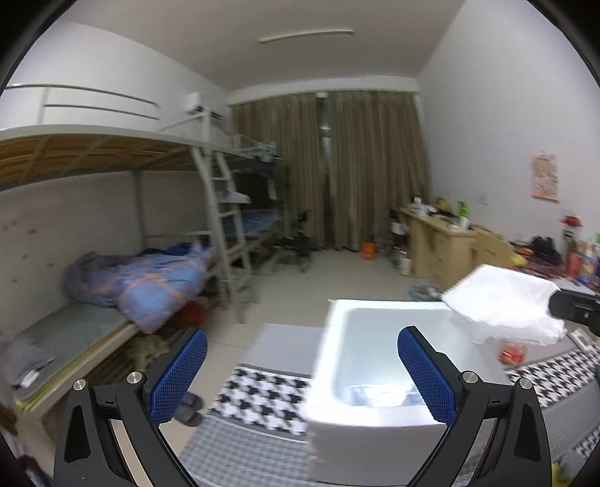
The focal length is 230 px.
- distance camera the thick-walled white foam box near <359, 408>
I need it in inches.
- I'd say 5.2 in.
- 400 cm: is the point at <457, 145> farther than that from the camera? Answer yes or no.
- No.
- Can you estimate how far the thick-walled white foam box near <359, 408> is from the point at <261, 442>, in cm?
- About 19.7 cm apart.
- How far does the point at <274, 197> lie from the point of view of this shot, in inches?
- 131.3 in or so.
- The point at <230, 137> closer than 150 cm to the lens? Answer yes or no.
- No.
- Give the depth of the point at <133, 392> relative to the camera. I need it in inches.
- About 2.1 in from the camera.
